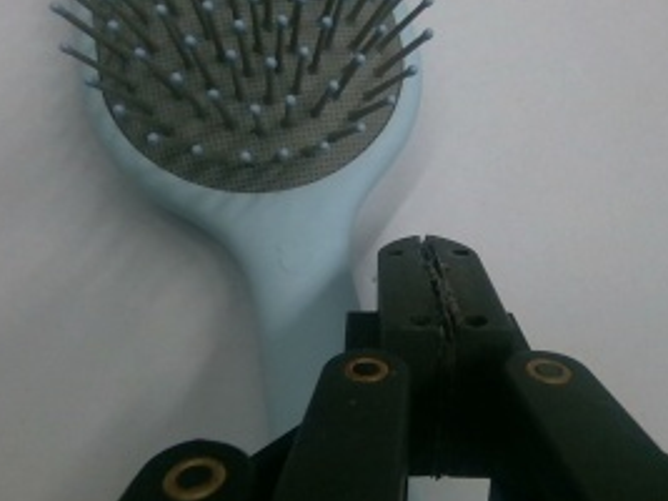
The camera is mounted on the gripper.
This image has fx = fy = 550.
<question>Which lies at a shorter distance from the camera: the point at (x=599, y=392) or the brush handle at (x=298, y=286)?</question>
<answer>point at (x=599, y=392)</answer>
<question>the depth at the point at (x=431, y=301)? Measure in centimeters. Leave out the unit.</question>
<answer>8.3</answer>
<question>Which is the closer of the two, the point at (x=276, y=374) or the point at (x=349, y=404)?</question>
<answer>point at (x=349, y=404)</answer>
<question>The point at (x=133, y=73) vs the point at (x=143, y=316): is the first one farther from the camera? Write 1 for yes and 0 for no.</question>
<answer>0</answer>
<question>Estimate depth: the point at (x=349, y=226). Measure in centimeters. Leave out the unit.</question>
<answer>9.8</answer>
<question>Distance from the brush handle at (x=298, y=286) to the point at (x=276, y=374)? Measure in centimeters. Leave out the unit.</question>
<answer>1.6</answer>
